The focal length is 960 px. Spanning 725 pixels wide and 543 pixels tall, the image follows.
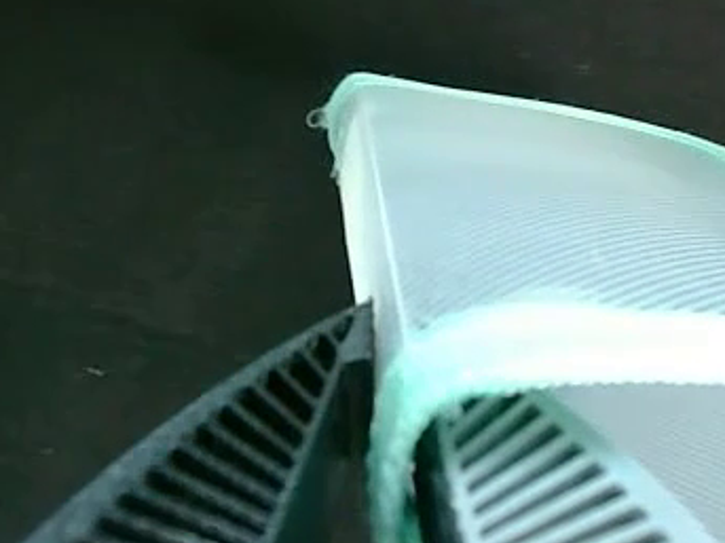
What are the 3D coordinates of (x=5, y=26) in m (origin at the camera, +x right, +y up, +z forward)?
(-0.120, 0.083, 0.330)

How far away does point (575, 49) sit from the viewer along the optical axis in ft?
1.118

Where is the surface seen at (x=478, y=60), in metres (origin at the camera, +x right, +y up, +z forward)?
(0.041, 0.076, 0.338)

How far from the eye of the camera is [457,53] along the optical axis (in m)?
0.338

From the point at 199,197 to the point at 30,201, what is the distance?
0.053m

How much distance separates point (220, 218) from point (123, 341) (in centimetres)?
5.0

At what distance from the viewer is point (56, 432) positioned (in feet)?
1.036

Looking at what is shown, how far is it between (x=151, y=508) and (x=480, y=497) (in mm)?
31

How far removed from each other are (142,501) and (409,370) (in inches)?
1.30

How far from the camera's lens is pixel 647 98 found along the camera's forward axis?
1.118 feet

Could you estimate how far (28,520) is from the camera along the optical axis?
314mm

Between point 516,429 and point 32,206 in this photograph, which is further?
point 32,206

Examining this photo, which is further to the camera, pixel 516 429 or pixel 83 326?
pixel 83 326

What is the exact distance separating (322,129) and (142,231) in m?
0.069

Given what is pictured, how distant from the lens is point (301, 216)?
33.0 cm

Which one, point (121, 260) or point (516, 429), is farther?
point (121, 260)

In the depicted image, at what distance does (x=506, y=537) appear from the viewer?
9.1 cm

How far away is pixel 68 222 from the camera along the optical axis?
32.5 centimetres

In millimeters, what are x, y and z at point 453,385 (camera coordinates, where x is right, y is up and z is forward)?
(10, -13, 109)

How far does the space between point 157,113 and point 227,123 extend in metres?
0.023

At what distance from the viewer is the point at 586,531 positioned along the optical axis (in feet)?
0.296
